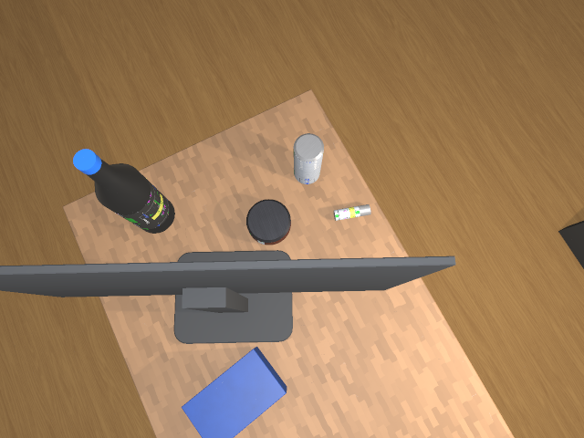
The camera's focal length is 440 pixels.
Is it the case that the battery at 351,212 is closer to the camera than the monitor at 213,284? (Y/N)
N.
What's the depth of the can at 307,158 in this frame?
About 74.7 cm.
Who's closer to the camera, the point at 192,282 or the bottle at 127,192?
The point at 192,282.
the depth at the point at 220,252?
About 83.6 cm.
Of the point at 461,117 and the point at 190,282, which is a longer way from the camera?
The point at 461,117.
